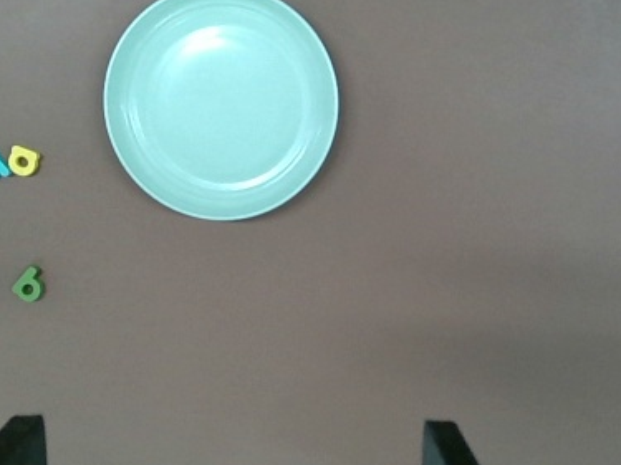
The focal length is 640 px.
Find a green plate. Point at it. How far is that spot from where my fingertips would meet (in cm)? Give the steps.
Where the fingertips would meet: at (240, 434), depth ≈ 16.4 cm
Green plate: at (221, 103), depth ≈ 56.1 cm
Forward = object depth - fingertip depth = 56.1 - 16.4 = 39.7 cm
Right of the fingertips ≈ -4.3 cm
Down from the fingertips ≈ -14.5 cm
Total distance = √(forward² + right² + down²) = √(39.7² + (-4.3)² + (-14.5)²) = 42.5 cm
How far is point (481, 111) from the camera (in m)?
0.556
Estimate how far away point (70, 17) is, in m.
0.558
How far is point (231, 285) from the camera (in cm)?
59.6
